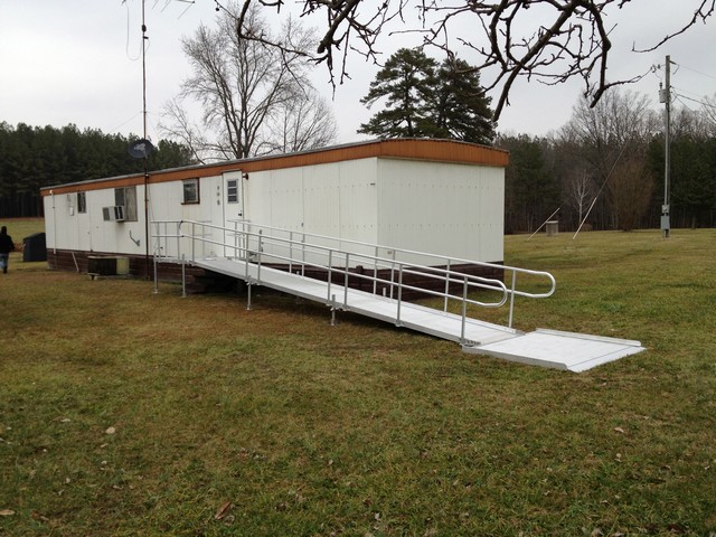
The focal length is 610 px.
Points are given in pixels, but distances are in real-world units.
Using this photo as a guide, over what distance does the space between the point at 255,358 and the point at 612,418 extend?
3.89 meters

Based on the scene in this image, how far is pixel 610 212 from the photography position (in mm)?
49500

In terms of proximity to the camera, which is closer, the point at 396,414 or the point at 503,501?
the point at 503,501

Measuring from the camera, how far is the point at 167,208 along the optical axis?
591 inches

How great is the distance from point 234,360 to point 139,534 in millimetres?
3586

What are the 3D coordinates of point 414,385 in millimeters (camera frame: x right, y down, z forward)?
(548, 1134, 5926)

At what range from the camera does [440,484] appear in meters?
3.90

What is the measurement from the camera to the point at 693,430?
4.58m

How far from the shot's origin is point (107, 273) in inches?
634

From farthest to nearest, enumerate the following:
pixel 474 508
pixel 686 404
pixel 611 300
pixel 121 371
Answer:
pixel 611 300, pixel 121 371, pixel 686 404, pixel 474 508

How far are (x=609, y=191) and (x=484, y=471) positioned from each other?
142 feet

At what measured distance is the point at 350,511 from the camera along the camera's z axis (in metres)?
3.62

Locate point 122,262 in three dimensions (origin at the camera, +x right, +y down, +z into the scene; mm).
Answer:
(-6192, -162, 16062)

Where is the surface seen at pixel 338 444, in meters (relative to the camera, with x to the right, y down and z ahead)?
(-0.15, 1.31, 4.55)

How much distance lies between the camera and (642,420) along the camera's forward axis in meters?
4.80

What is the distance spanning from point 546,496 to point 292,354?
402 centimetres

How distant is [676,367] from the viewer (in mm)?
6152

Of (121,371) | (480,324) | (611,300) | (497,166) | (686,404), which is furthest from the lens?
(497,166)

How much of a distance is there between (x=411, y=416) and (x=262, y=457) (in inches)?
51.7

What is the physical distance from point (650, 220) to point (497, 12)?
4917 cm

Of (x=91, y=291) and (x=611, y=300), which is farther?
(x=91, y=291)

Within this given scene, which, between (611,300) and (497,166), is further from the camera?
(497,166)

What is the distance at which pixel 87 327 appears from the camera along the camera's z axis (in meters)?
9.15
